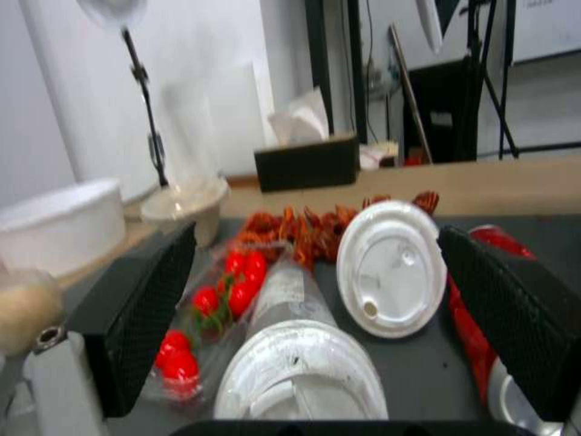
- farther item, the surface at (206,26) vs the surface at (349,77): surface at (349,77)
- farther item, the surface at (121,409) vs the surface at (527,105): surface at (527,105)
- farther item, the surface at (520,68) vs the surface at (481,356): surface at (520,68)
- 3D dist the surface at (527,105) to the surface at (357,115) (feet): 5.7
